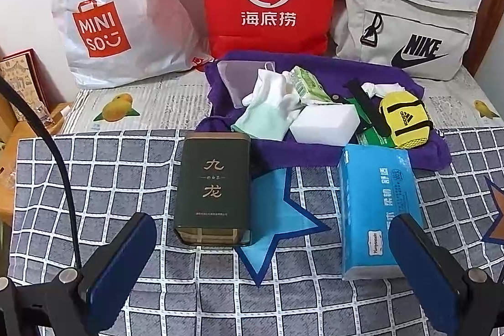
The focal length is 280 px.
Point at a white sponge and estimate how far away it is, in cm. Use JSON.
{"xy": [324, 123], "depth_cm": 34.9}
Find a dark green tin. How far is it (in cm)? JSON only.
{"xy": [215, 188], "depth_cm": 28.0}
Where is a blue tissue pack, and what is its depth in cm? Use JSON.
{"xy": [378, 211], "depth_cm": 27.3}
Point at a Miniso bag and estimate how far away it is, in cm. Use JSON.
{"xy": [113, 2], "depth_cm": 32.3}
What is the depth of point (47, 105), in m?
0.671
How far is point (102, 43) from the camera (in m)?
0.366
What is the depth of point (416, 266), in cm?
8.2
